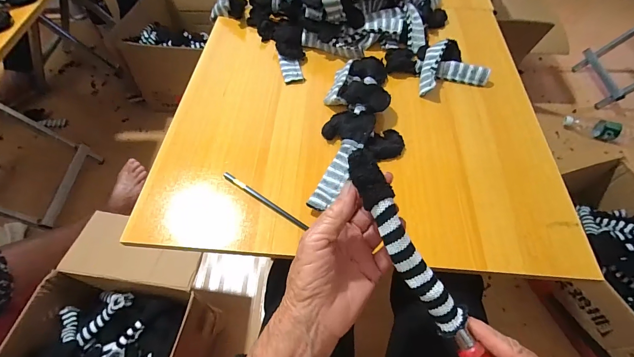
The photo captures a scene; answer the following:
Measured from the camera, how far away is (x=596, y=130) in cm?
115.8

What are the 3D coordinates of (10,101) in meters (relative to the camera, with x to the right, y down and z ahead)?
(-1.235, -0.309, 1.281)

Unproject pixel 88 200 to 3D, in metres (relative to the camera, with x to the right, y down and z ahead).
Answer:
(-0.715, 0.070, 0.997)

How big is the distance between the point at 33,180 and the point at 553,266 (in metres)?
1.52

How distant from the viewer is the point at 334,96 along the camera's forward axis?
1.669ft

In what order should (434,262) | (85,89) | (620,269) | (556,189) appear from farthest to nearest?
1. (85,89)
2. (620,269)
3. (556,189)
4. (434,262)

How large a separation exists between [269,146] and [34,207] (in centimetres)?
116.8

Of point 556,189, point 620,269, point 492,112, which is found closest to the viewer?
point 556,189

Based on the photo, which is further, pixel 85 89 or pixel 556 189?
pixel 85 89

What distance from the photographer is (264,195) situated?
44.2 cm

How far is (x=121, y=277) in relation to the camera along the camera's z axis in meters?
0.62

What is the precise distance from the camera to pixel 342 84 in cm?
52.6

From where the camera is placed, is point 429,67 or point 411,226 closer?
point 411,226

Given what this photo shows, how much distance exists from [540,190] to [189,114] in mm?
540

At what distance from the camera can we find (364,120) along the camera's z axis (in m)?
0.49

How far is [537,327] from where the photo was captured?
0.81 metres

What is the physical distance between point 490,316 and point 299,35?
2.741 ft

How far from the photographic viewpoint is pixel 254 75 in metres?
0.58

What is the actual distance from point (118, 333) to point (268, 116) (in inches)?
19.46

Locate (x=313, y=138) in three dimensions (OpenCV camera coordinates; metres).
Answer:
(-0.006, -0.062, 0.499)

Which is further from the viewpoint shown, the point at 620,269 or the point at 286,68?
the point at 620,269

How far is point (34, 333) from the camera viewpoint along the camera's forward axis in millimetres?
604

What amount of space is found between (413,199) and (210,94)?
1.226 feet
